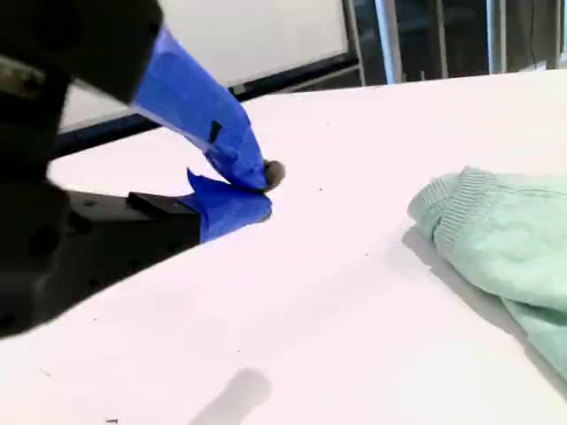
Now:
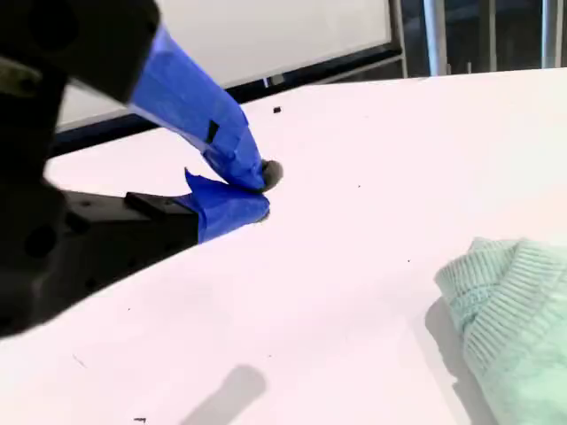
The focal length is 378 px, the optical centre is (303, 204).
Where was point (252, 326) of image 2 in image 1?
[222, 325]
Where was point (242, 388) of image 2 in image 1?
[214, 383]
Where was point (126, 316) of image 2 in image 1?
[94, 326]
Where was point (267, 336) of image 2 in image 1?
[238, 334]
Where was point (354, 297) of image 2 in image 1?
[319, 292]
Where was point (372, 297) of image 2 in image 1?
[335, 290]
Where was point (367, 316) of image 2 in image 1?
[331, 308]
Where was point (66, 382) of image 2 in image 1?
[35, 393]
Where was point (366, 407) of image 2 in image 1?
[331, 388]
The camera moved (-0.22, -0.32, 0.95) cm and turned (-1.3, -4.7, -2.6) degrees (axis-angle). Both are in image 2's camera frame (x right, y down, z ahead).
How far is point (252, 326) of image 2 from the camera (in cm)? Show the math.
In image 1: (222, 325)
Lens distortion: too large to triangulate
Depth ≈ 15.4 cm
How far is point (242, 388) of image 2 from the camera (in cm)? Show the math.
In image 1: (214, 383)
Lens distortion: too large to triangulate
Depth ≈ 12.7 cm
